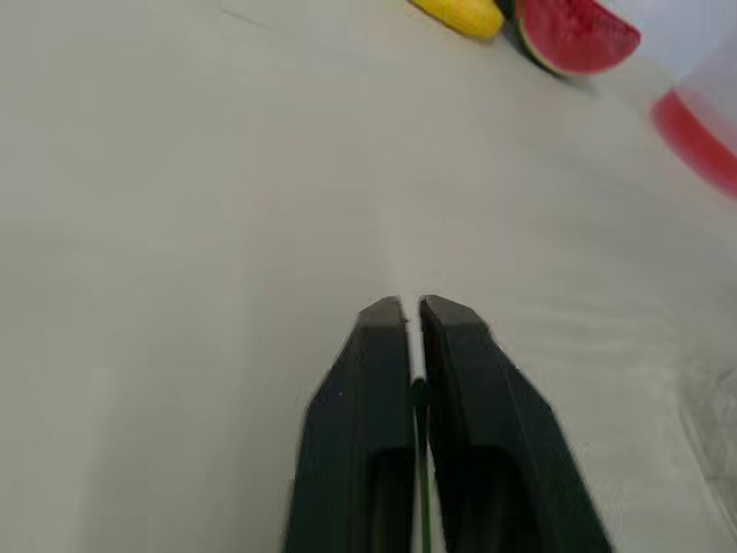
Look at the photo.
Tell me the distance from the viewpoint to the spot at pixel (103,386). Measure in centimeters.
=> Roughly 10 centimeters
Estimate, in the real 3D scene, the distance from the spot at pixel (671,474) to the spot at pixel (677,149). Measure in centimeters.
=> Roughly 44 centimeters
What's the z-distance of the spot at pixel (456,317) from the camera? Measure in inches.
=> Roughly 3 inches
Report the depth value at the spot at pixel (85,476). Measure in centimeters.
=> Roughly 9 centimeters
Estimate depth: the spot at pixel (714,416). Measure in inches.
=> Roughly 9 inches
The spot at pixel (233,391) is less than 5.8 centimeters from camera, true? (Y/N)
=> N
